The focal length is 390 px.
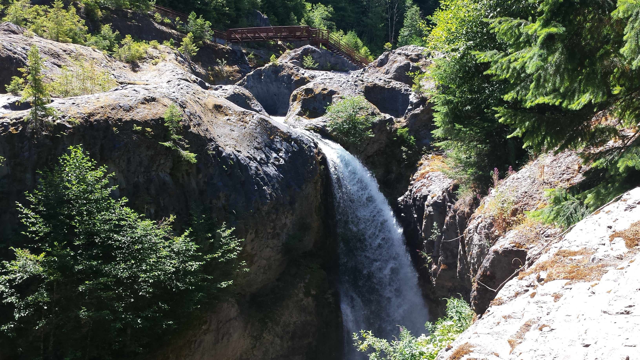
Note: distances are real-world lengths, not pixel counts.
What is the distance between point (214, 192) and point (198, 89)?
4559 mm

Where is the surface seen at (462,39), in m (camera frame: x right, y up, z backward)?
(4.24, 4.20, -11.60)

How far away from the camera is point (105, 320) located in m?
7.44

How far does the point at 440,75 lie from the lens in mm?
11602

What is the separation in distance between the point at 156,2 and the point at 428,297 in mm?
26134

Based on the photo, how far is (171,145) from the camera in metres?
9.64

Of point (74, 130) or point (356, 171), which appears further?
point (356, 171)

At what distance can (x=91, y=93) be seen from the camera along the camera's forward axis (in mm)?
10984

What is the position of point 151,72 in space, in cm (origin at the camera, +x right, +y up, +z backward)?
(-670, 426, -1546)

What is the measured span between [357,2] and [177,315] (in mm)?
40479

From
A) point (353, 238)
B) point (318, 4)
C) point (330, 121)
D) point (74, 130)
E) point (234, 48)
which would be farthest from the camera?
point (318, 4)

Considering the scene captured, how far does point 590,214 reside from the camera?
5727 millimetres

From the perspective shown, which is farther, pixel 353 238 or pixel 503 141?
pixel 353 238

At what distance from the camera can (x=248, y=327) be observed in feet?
37.1

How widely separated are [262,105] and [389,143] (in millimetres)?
8782

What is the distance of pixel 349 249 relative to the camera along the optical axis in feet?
46.2

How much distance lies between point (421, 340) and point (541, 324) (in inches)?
147

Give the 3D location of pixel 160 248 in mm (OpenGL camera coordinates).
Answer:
(-3348, -1446, -8195)

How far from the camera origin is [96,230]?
7.31m

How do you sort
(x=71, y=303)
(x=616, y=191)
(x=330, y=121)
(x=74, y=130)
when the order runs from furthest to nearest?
(x=330, y=121)
(x=74, y=130)
(x=71, y=303)
(x=616, y=191)

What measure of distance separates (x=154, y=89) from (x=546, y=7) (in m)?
9.68

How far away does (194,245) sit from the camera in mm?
8906

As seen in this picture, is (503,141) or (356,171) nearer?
(503,141)
